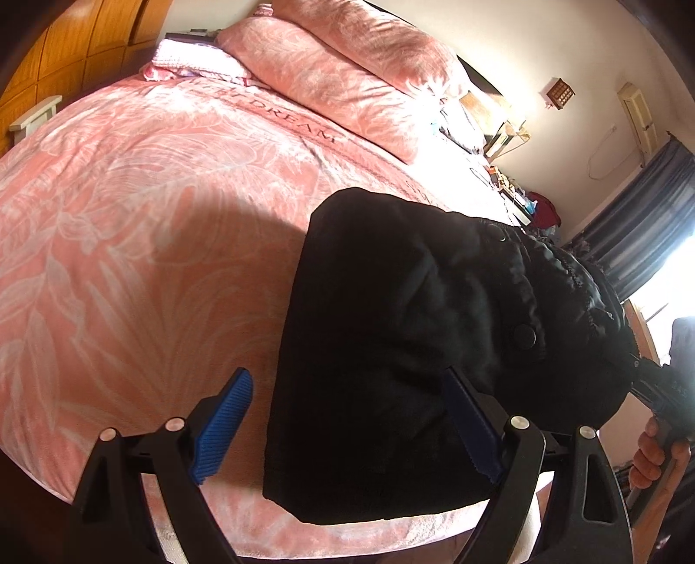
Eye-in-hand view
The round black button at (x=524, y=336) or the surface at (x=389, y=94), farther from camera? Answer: surface at (x=389, y=94)
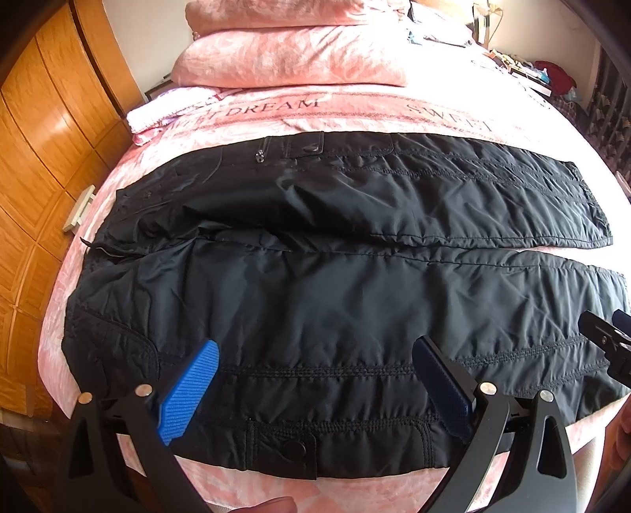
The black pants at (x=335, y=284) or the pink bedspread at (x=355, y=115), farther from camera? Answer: pink bedspread
